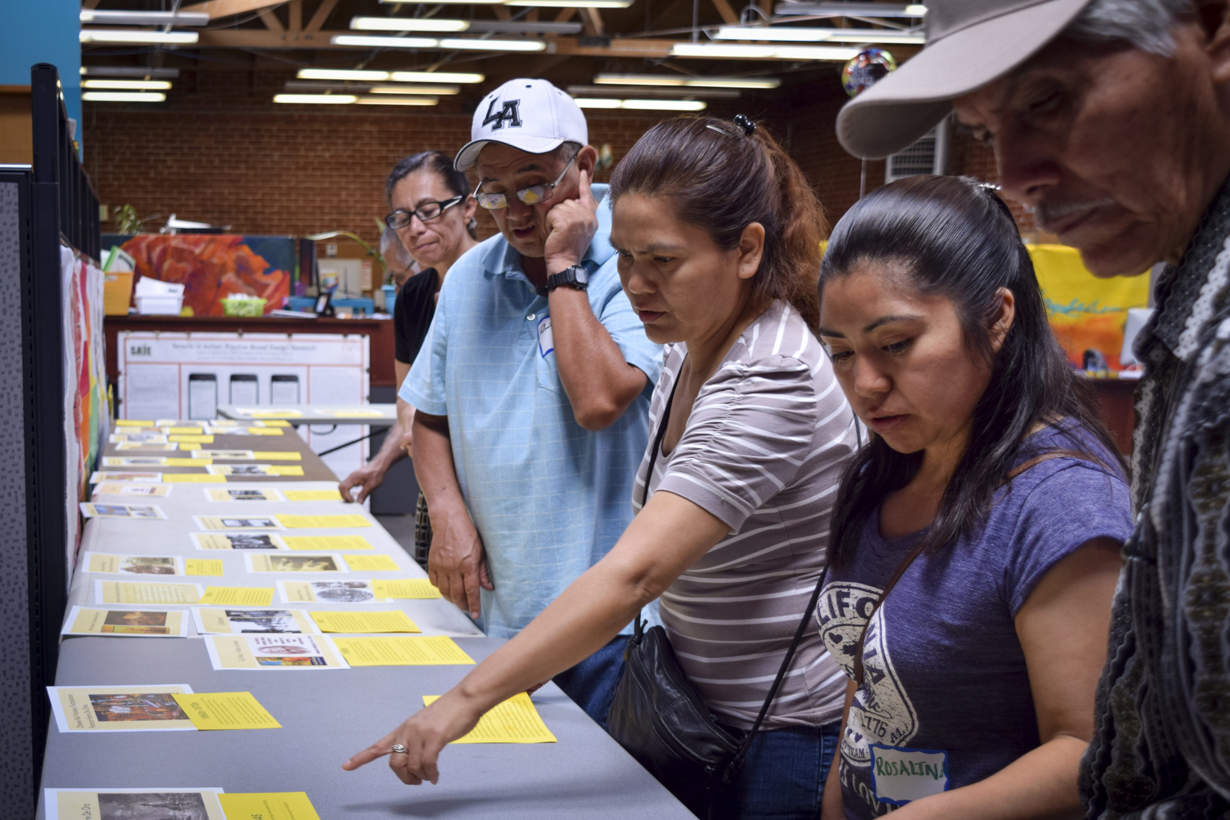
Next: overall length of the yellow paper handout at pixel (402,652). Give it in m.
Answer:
0.20
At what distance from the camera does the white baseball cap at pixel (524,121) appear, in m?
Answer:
2.46
